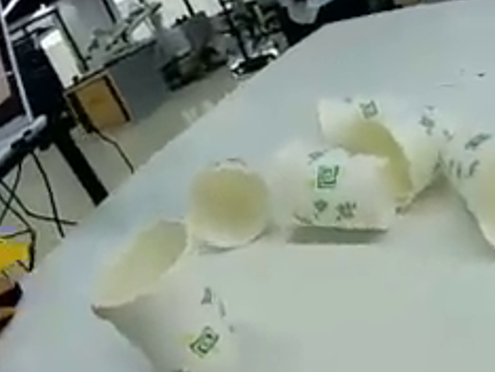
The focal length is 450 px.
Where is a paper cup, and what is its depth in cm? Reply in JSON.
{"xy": [153, 299], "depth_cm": 22.0}
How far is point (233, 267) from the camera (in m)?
0.37
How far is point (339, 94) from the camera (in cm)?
62.4
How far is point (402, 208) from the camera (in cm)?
34.4
